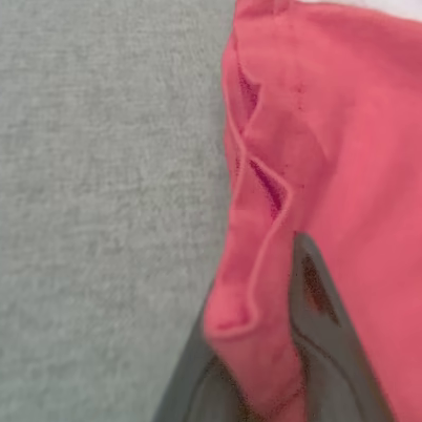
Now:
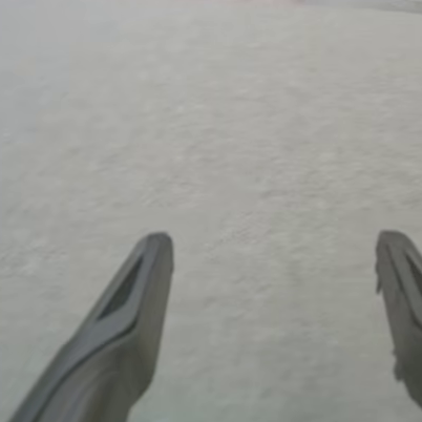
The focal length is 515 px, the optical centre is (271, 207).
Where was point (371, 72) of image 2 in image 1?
[184, 164]
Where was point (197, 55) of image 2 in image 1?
out of view
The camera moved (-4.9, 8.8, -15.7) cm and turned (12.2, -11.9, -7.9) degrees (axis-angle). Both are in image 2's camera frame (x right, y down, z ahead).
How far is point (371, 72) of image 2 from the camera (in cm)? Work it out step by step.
Match in image 1: (184, 164)
Lens distortion: small
Corrected for the turn = (184, 164) rotated by (-12.2, 11.9, 7.9) degrees = (291, 270)
Shift in y = 270 - 72 = 198 px
Pixels from centre = 270 - 207 = 63 px
Depth = (focal length · move down - pixels from centre · move ahead) / shift = (515 · 8.8 - 63 · (-15.7)) / 198 = (4532 - (-989.1)) / 198 = 5521.1 / 198 = 27.9 cm
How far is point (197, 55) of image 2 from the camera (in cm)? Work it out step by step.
Match in image 1: out of view, so can't triangulate
Estimated depth ≈ 28.5 cm
